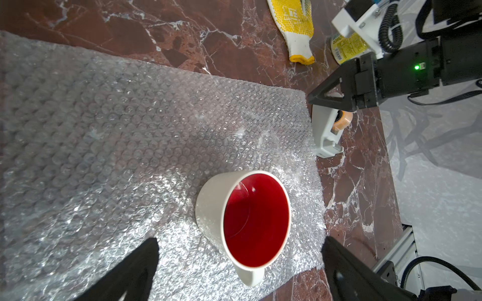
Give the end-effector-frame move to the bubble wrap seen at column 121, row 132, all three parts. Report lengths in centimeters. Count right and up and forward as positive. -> [-12.7, 2.2, 10.8]
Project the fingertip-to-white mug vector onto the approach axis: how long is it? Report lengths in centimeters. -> 11.4
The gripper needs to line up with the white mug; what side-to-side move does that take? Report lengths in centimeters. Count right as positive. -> 0.6
